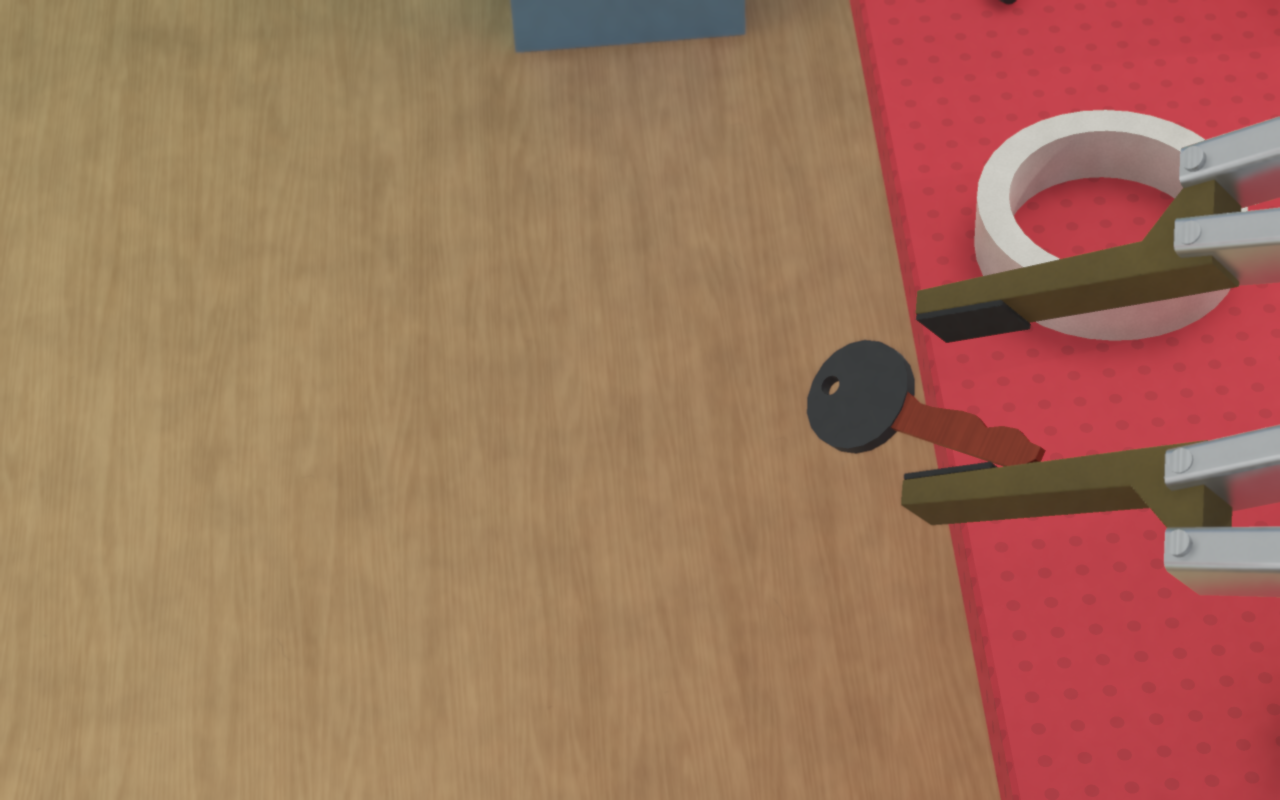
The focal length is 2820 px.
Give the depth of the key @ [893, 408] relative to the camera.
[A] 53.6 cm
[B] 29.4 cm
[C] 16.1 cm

A

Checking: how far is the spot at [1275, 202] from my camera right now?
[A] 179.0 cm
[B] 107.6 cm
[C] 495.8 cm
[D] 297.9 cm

B

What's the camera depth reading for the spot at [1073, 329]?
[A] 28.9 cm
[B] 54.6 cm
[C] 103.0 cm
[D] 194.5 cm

C

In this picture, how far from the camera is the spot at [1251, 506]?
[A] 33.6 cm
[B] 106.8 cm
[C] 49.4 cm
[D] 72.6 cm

C

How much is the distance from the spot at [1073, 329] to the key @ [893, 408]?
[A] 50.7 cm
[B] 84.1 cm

A

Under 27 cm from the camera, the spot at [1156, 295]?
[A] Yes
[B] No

B

